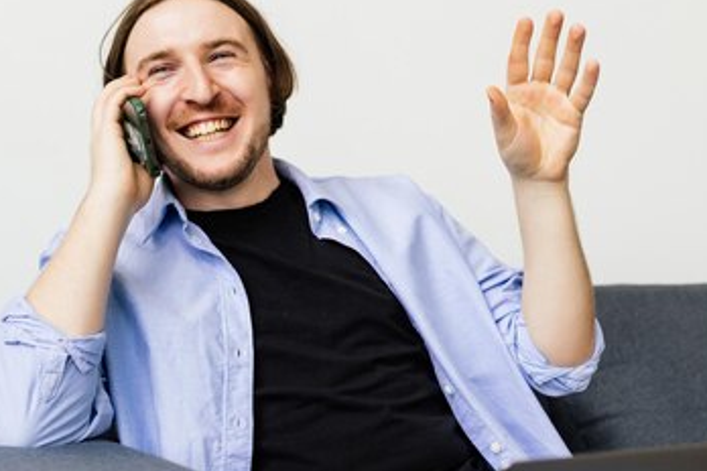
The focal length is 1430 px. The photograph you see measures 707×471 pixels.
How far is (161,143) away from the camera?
1727 millimetres

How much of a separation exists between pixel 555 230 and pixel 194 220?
17.4 inches

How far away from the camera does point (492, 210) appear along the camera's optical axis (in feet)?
8.13

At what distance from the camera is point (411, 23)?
7.95 feet

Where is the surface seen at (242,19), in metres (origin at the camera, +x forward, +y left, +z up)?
(1.86, 0.14, 0.28)

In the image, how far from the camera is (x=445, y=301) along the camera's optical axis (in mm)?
1801

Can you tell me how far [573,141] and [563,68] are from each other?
0.29 ft

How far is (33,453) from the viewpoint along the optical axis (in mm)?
1368

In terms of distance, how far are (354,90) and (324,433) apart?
0.91m

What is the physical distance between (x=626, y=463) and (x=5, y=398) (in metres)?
0.65

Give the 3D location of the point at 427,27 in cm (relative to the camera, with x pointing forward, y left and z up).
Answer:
(244, -13, 35)

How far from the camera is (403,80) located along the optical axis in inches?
95.0

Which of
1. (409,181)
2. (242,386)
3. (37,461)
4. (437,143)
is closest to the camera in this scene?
(37,461)

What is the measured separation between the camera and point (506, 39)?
8.19ft

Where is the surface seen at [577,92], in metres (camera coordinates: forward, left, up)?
(1.68, -0.26, 0.17)

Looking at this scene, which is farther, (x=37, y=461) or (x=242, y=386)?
(x=242, y=386)

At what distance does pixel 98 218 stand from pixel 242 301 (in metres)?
0.22

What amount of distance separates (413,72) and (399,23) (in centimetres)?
8

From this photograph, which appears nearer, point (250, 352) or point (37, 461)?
point (37, 461)

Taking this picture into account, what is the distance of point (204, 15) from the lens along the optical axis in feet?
5.92

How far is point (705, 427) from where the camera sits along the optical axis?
2117mm

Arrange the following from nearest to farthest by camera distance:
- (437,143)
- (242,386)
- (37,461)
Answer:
(37,461) → (242,386) → (437,143)

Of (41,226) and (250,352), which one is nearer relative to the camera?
(250,352)
